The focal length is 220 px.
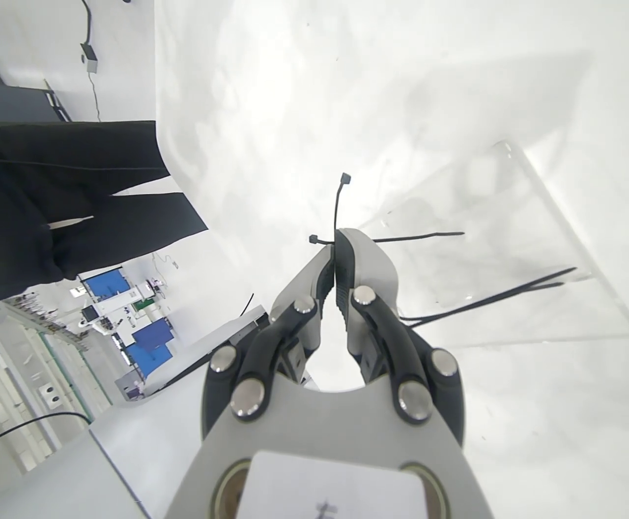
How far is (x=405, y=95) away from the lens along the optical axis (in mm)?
129

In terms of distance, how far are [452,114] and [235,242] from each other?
303mm

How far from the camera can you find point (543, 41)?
0.092 meters

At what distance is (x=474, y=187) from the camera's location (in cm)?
12.5

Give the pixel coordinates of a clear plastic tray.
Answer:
[515, 162]

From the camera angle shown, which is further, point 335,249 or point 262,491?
point 335,249

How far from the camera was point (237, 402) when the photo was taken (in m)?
0.054

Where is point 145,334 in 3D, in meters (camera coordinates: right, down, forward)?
(-3.339, 1.627, 3.880)

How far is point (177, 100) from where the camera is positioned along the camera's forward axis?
280 millimetres

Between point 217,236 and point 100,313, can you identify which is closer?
point 217,236

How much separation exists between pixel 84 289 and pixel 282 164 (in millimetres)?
6069

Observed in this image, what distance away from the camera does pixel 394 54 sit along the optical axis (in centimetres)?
12.5

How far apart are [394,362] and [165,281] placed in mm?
4245

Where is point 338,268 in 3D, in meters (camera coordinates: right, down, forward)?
(0.002, 0.013, 0.113)

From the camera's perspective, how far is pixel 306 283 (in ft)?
0.321

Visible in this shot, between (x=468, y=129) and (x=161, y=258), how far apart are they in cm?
386.0

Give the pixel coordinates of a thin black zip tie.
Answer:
(336, 211)

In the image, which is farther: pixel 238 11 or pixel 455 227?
pixel 238 11

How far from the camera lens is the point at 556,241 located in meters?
0.113
